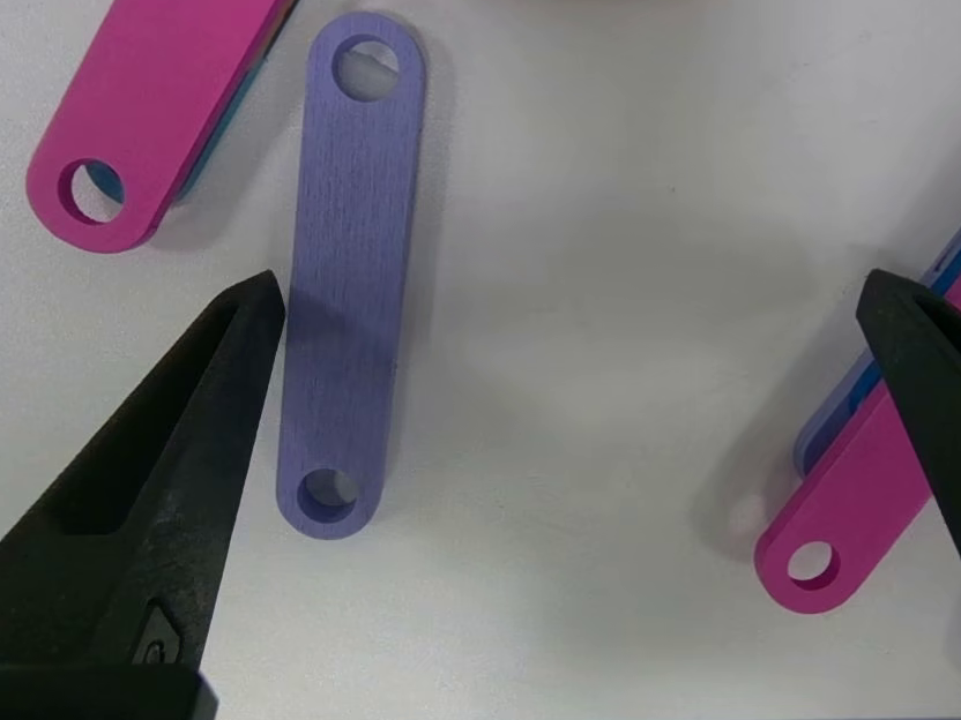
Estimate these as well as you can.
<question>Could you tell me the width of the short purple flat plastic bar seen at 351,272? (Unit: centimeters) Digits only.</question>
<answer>1.9</answer>
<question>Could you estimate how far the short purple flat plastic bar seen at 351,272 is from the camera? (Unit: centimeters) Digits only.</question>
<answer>12.2</answer>
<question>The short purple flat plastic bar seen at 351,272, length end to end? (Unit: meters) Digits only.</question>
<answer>0.088</answer>
